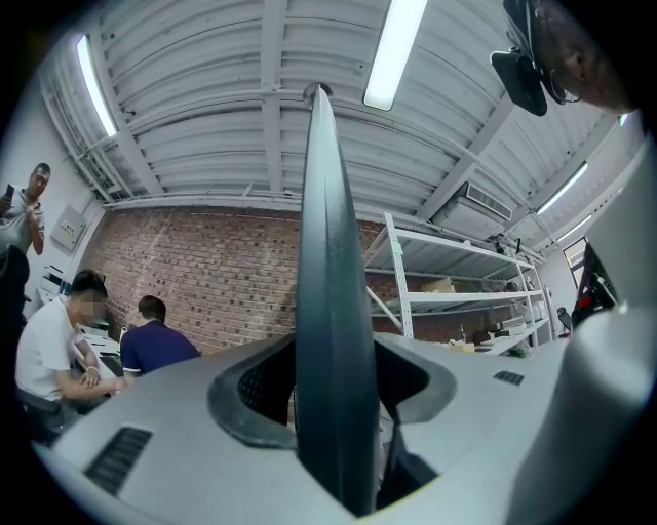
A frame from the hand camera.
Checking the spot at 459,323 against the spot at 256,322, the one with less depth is the spot at 256,322.
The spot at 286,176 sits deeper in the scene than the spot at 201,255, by 0.40m.
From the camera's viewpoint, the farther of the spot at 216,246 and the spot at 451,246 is the spot at 216,246.
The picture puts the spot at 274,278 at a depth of 1.36m.
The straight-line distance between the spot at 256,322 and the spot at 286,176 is 1.63m.
